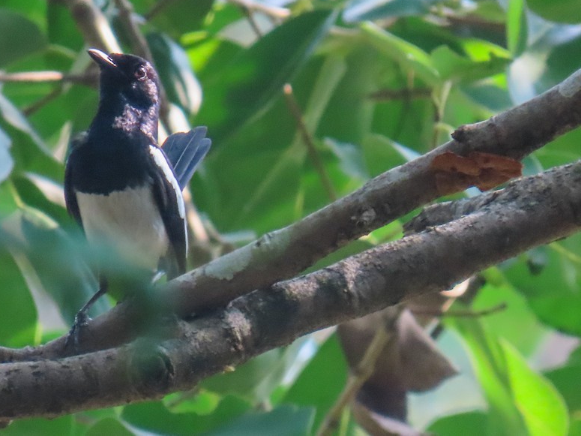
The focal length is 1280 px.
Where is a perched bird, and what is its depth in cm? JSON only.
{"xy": [132, 172], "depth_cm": 58.1}
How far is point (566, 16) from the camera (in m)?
0.582
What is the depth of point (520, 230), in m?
0.405
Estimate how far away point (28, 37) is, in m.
0.582
